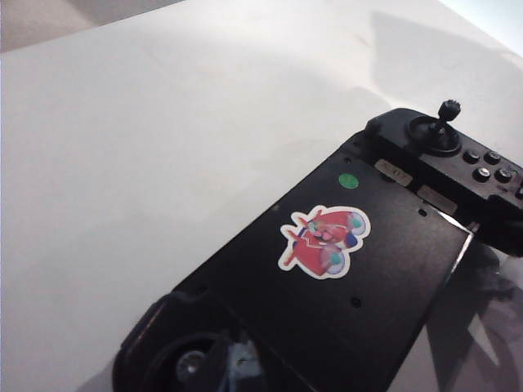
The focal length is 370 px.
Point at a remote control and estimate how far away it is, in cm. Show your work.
Location: (315, 300)
Edge pixels: (262, 213), (396, 371)
Size in pixels = sqrt((396 - 262)**2 + (371 - 213)**2) = 207 px
Physical size ~ 8.0 cm
Distance = focal length * physical size / size in pixels = 370 * 8.0 / 207 = 14.3 cm
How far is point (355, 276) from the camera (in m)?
0.16
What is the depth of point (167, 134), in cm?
21.1
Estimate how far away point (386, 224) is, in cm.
17.8
